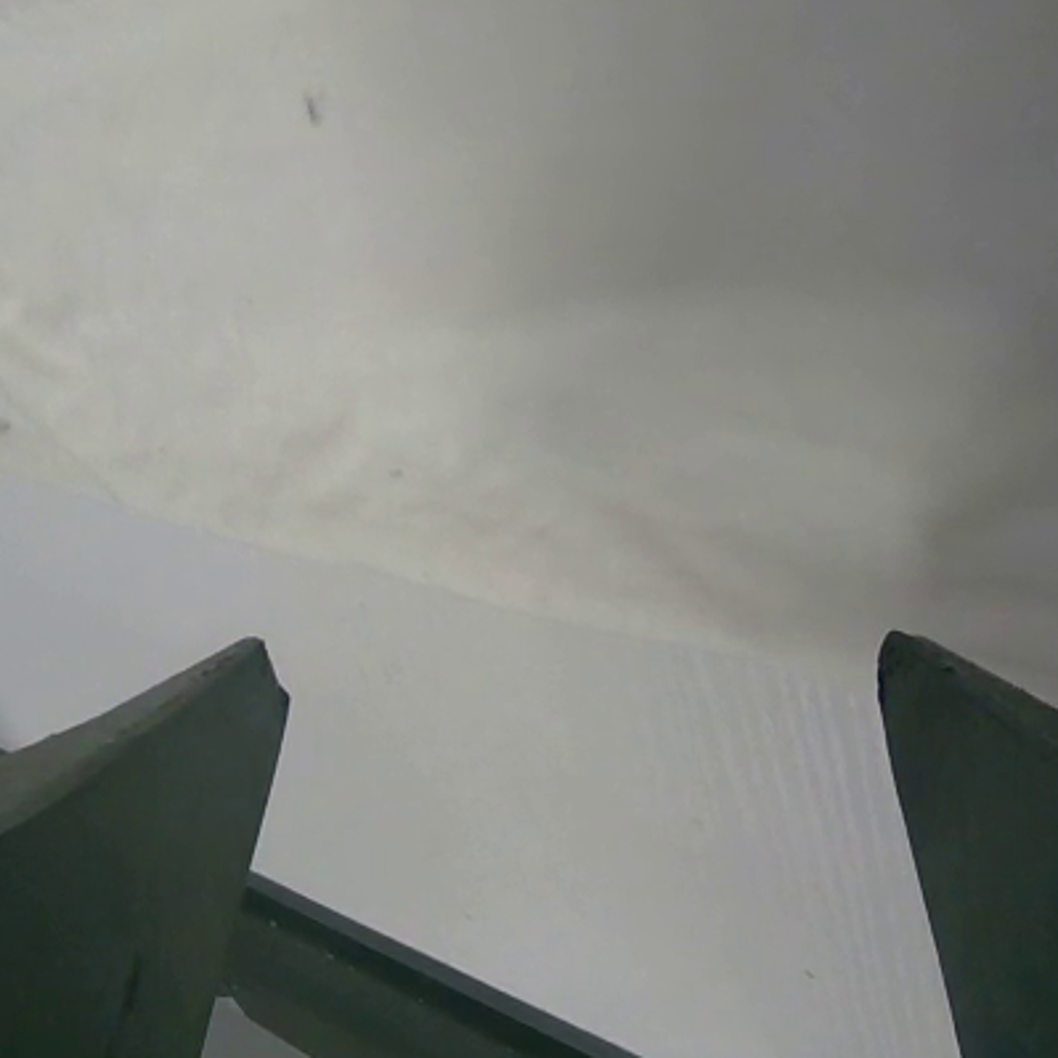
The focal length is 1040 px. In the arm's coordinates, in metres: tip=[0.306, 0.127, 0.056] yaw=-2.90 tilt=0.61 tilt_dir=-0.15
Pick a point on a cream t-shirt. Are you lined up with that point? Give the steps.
Cream t-shirt: at (669, 258)
Where the gripper would land, going straight down: (719, 509)
Error right in the image ~ -0.011 m
Error up in the image ~ 0.043 m
Image right, in the arm's axes = (cos(yaw), sin(yaw)) = (cos(-2.90), sin(-2.90)) = (-0.971, -0.239)
Image up, in the arm's axes = (-sin(yaw), cos(yaw)) = (0.239, -0.971)
Move = error right * image right + error up * image up = -0.011 * (-0.971, -0.239) + 0.043 * (0.239, -0.971) = (0.021, -0.039) m
New position = tip + move = (0.306, 0.127) + (0.021, -0.039) = (0.327, 0.088) m
Length of the move = sqrt(0.021**2 + (-0.039)**2) = 0.044 m
Lined up (within 0.02 m)? 0.044 >= 0.02, so no
